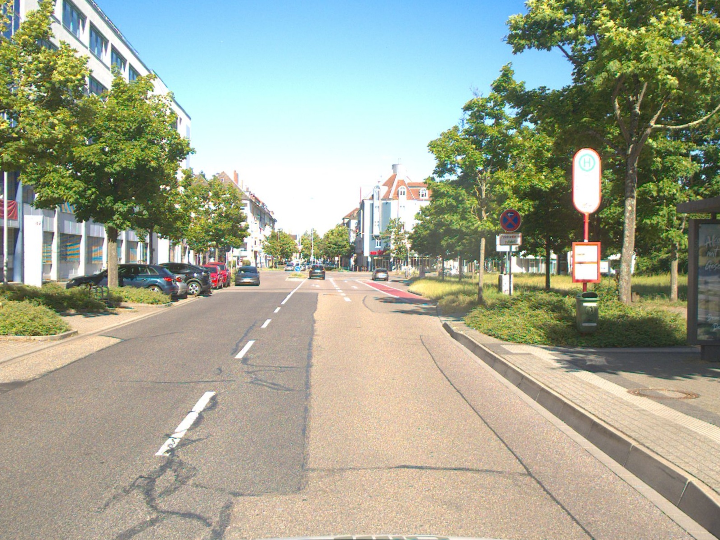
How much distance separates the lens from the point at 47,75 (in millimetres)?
15417

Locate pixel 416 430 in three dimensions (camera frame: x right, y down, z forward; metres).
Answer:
(0.53, 1.42, 6.73)

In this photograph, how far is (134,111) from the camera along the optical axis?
2466cm

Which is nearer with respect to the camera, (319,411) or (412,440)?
(412,440)

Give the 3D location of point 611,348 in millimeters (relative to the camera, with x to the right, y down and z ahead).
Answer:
(4483, 1340, 13005)

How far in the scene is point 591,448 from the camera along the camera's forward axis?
652 cm

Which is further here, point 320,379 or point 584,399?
point 320,379

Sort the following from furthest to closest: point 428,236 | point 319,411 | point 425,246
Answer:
1. point 425,246
2. point 428,236
3. point 319,411

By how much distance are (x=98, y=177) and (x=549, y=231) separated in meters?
20.9

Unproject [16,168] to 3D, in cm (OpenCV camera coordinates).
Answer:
(-731, -207, 1540)

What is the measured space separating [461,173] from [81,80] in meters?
16.8

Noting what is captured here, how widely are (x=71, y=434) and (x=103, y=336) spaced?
927 cm

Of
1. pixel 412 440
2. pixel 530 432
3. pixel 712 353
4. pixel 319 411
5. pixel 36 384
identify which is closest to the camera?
pixel 412 440

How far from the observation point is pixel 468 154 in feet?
88.8

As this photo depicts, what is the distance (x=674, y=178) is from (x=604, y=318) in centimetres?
1581

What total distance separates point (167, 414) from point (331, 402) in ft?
5.86

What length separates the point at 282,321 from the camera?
1932 cm

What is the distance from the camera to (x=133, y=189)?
26386 millimetres

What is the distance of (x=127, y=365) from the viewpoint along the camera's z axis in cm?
1064

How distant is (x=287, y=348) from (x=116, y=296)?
14.4 m

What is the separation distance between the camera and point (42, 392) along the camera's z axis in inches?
337

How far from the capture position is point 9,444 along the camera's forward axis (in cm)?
602

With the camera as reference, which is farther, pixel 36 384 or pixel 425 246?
pixel 425 246
